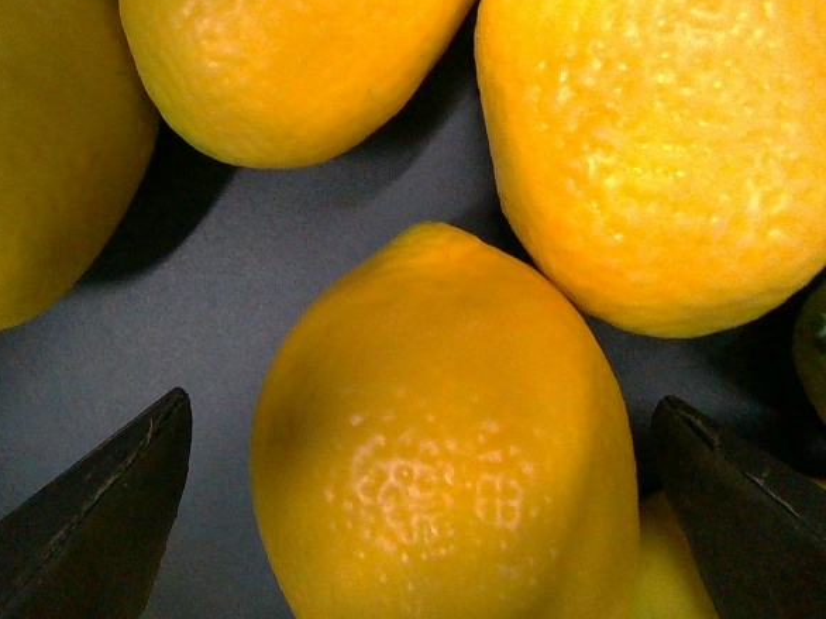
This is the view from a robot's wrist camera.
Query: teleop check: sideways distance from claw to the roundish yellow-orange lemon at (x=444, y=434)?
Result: Maybe 0.1 centimeters to the right.
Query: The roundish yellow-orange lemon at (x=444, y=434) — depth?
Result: Roughly 7.1 centimeters from the viewpoint.
